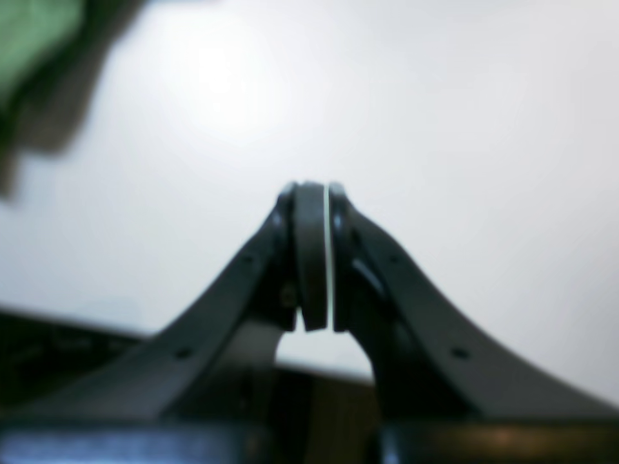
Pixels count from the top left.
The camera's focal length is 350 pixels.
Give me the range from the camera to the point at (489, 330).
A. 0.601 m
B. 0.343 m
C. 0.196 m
C
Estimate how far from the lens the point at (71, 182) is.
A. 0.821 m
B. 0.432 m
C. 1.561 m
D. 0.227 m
D
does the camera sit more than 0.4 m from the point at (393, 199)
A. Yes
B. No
B
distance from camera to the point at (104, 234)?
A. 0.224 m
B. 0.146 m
A
